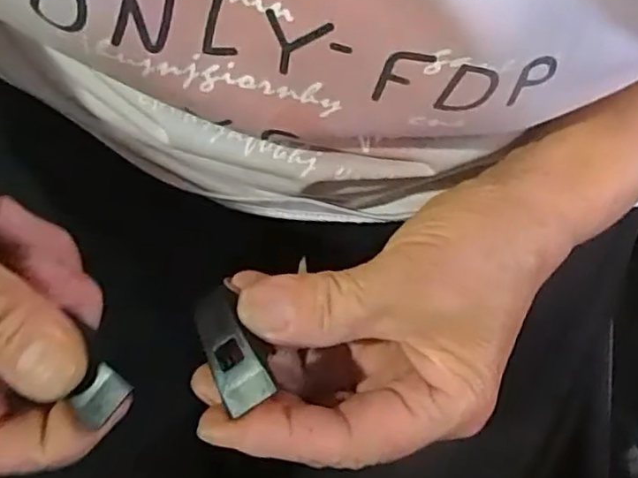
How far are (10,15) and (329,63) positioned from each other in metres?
0.106

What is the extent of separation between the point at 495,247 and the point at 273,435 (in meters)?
0.093

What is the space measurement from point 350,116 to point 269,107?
0.030m

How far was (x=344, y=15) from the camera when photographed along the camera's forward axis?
0.194 meters

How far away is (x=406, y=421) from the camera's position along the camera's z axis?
0.202 m

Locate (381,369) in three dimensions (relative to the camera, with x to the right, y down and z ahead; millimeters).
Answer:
(23, 48, 231)

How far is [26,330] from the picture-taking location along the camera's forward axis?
18.9 centimetres

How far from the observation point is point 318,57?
0.686 feet

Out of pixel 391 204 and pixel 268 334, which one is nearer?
pixel 268 334

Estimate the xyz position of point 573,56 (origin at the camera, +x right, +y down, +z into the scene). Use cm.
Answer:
(8.3, -6.0, 20.1)

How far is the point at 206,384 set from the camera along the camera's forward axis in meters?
0.207

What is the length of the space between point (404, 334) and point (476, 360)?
2.6 cm

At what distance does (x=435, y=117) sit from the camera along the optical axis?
224 mm

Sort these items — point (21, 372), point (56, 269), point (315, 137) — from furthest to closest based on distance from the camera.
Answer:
point (315, 137) → point (56, 269) → point (21, 372)

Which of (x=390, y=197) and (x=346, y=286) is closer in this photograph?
(x=346, y=286)

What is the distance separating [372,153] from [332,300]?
0.274 ft

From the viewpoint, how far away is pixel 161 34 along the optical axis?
213 millimetres

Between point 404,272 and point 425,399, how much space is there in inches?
1.68

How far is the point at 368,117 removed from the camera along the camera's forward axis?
8.99 inches

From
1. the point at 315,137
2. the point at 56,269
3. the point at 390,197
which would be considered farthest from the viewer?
the point at 390,197

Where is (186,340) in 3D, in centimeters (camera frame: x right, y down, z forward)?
(-7.8, 6.0, 38.0)

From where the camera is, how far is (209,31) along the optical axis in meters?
0.212

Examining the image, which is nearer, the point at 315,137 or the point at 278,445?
the point at 278,445
